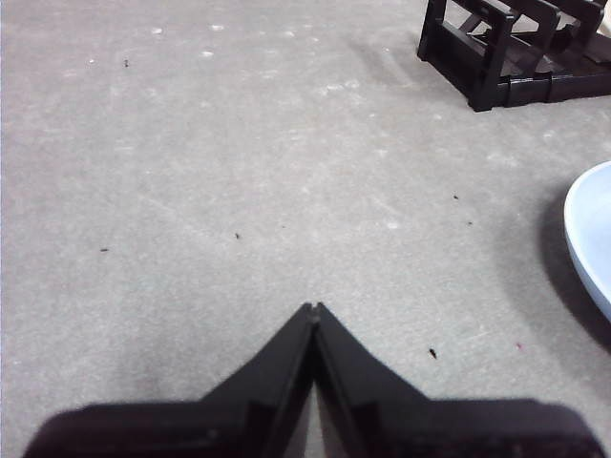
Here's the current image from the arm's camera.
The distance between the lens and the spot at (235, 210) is 11 in.
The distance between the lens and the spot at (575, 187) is 10 in.
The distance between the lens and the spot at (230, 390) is 3 in.
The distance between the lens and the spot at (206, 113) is 14 in.
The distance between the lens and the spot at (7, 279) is 9 in.
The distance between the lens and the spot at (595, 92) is 16 in.
